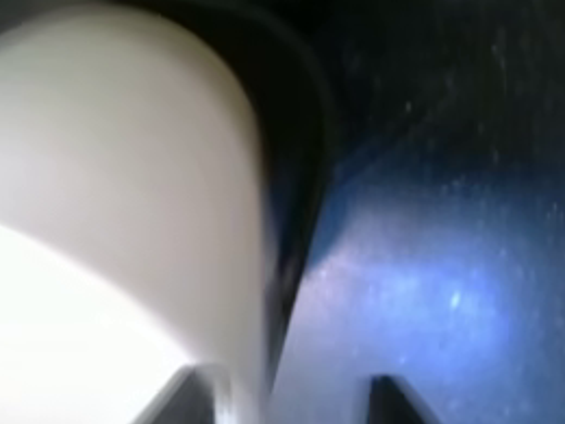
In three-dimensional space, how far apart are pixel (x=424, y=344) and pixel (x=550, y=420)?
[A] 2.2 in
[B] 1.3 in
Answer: [B]
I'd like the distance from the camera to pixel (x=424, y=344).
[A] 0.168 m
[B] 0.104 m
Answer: [A]
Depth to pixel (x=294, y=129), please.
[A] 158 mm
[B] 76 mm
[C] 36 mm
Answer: [A]
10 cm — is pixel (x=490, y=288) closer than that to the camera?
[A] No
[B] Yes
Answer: [A]
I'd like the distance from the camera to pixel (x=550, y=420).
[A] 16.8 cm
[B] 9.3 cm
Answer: [A]
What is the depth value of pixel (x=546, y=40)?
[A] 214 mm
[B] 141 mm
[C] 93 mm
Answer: [B]
